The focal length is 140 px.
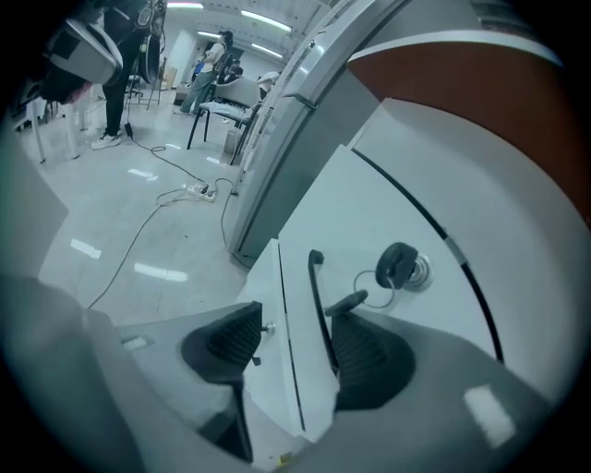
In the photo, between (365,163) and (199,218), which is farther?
(199,218)

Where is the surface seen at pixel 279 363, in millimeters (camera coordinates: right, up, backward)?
(-22, -178, -154)

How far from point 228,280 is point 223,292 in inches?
2.44

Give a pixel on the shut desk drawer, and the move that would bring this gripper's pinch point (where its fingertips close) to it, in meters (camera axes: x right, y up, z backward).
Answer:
[369,204], offset (0.070, 0.080, -0.003)

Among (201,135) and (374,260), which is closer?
(374,260)

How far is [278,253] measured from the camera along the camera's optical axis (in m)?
0.258

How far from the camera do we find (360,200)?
12.5cm

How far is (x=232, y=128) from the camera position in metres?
2.031

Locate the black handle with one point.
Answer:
(319,306)

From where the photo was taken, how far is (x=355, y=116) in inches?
11.00

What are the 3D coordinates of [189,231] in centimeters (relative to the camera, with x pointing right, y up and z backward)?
(-56.0, 2.3, -64.2)

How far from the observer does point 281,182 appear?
0.405 metres

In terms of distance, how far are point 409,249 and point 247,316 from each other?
10.3cm

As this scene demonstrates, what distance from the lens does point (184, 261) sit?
0.539 meters

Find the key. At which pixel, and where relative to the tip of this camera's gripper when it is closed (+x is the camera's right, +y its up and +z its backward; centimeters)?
[399,261], offset (6.4, 3.9, 4.1)

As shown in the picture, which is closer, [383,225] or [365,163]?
[383,225]

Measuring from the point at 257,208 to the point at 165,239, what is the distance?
20.65 inches

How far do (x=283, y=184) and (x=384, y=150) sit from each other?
33.8 centimetres

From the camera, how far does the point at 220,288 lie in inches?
22.03

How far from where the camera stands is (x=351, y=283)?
109 mm
